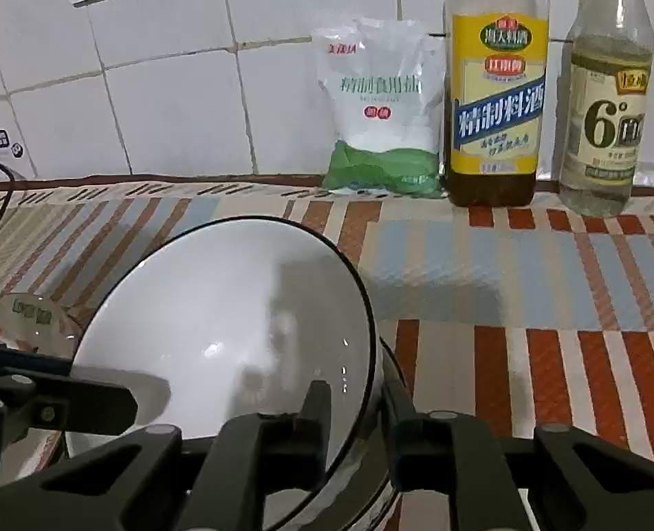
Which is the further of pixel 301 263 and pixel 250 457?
pixel 301 263

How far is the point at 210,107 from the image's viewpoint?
1.577 ft

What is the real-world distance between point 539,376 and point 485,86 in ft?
0.698

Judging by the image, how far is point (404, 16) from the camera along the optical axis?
1.291 ft

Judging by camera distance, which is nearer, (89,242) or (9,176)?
(89,242)

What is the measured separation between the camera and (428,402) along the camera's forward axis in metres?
0.268

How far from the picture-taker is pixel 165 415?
18.5cm

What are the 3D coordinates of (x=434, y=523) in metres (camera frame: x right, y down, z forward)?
(0.049, 0.119, 0.211)

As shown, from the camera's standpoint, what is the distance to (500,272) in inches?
13.72

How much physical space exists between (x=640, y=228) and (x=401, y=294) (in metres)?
0.221

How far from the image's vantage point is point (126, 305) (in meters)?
0.181

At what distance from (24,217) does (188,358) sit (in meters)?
0.441

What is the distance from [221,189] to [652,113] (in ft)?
1.373

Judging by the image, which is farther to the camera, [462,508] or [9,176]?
[9,176]

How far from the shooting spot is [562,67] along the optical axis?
38.2cm

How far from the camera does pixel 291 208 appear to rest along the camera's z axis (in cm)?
44.4

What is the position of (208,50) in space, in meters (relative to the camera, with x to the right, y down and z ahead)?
(-0.113, -0.203, 0.445)

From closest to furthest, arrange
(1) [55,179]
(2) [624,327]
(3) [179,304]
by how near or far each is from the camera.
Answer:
(3) [179,304]
(2) [624,327]
(1) [55,179]

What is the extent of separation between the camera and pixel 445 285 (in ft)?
1.124

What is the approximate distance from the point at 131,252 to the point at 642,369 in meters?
0.400

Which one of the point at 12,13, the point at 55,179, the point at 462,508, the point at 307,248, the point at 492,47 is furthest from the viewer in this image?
the point at 55,179

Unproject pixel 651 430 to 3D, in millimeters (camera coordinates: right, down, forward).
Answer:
(176, 90, 228)

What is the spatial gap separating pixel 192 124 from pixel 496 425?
40.4 centimetres
